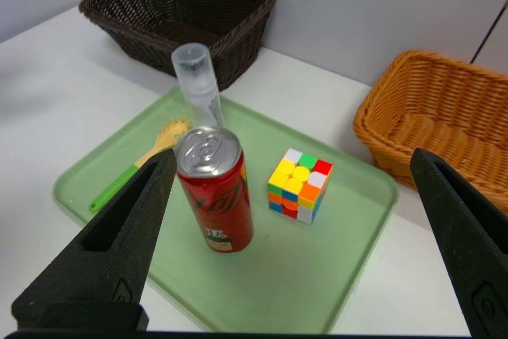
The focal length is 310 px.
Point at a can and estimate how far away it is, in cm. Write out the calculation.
Location: (210, 156)
Opposite edges: (185, 193), (247, 185)
Size in pixels = √((247 − 185)² + (193 − 185)²) = 63 px
True size ≈ 5.2 cm
Depth = focal length × true size / size in pixels = 310 × 5.2 / 63 = 25.6 cm
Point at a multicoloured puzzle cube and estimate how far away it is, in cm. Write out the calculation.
Location: (297, 182)
Opposite edges: (285, 214), (309, 155)
Size in pixels = √((309 − 285)² + (214 − 155)²) = 64 px
True size ≈ 7.4 cm
Depth = focal length × true size / size in pixels = 310 × 7.4 / 64 = 35.8 cm
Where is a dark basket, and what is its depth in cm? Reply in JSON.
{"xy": [170, 24], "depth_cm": 62.5}
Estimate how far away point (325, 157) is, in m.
0.422
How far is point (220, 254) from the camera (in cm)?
34.5
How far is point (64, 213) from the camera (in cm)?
38.3
